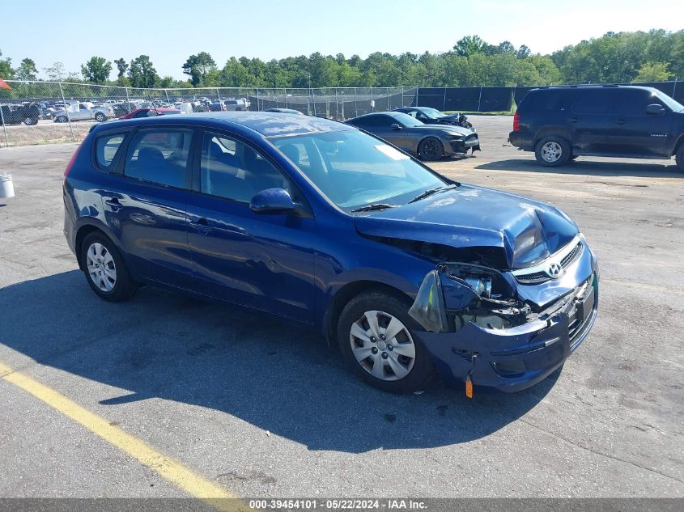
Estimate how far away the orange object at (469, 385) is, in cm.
341.6
